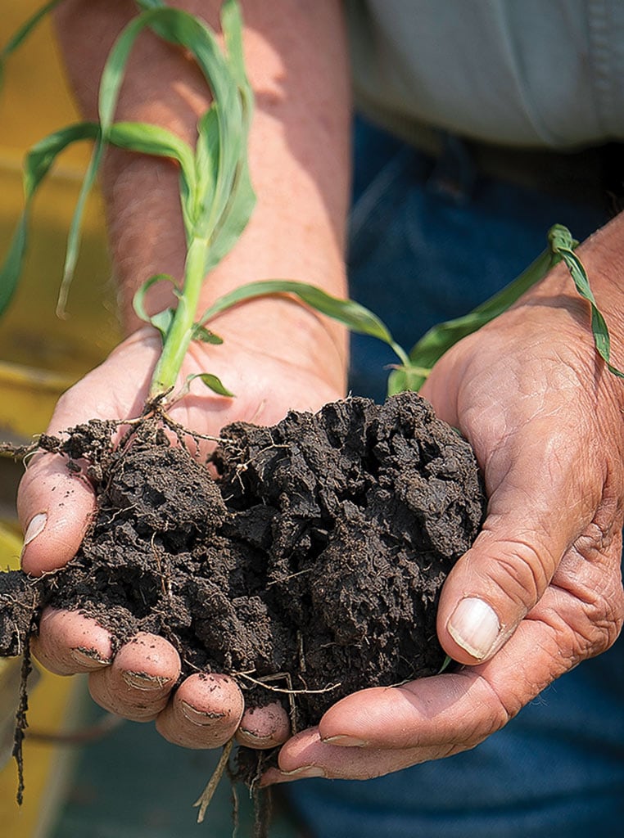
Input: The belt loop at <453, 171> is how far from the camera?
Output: ~28.2in
